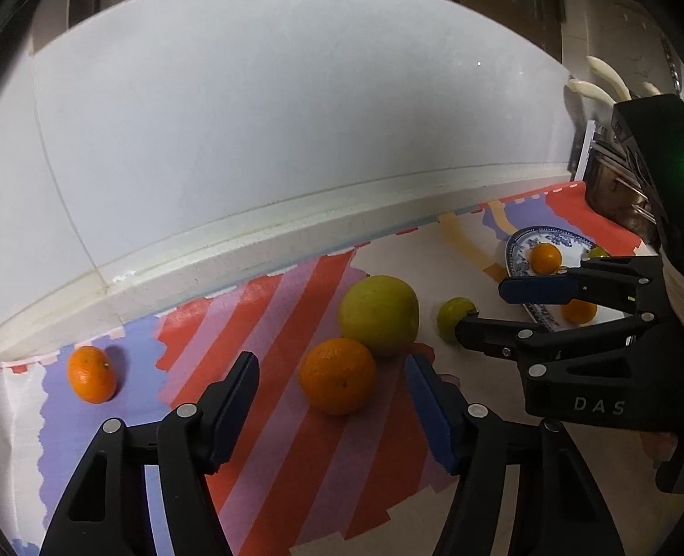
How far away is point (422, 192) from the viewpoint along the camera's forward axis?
25.1cm

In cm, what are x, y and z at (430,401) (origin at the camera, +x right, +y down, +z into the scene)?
(3.0, 4.1, 8.4)

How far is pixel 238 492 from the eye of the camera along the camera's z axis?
0.10 meters

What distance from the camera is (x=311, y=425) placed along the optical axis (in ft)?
0.45

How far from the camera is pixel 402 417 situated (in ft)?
0.46

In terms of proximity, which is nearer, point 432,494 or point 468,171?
point 432,494

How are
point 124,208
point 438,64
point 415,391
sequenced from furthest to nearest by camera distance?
point 438,64
point 124,208
point 415,391

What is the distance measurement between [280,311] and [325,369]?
0.08 m

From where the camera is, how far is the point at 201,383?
15.4 centimetres

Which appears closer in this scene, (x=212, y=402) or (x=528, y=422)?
(x=212, y=402)

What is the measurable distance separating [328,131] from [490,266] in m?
0.18

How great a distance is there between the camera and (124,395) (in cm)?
14.0

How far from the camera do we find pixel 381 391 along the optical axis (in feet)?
0.50

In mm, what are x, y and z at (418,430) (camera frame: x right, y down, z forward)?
(43, 83, 132)

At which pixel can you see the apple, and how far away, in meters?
[378, 315], 0.145 meters

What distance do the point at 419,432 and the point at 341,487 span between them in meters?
0.05

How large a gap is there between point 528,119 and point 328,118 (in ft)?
0.97

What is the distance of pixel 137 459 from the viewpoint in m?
0.06
